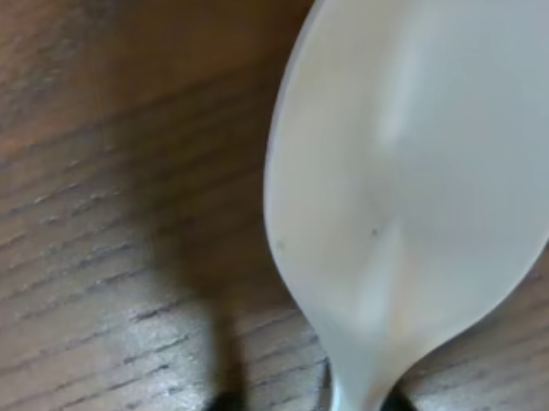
- If you stretched a string from pixel (159, 214) straight to the spoon at pixel (434, 150), how long would it be?
a) 4.1 centimetres b) 1.6 centimetres c) 6.7 centimetres d) 2.6 centimetres
- a
- Give an estimate of the distance between pixel (477, 208) and pixel (498, 406).
a) 5.3 centimetres b) 3.7 centimetres
- b
- Tell me how far into the scene the spoon at pixel (434, 150) sits, measured from the camera.
a) 16.2 centimetres b) 7.4 centimetres
- b
- From where the camera stands, is pixel (372, 69) or pixel (253, 370) closer?
a) pixel (253, 370) b) pixel (372, 69)
- b
- How far is pixel (470, 107) located from pixel (253, 370)?
a) 1.6 centimetres b) 9.9 centimetres c) 2.9 centimetres d) 5.4 centimetres
- d
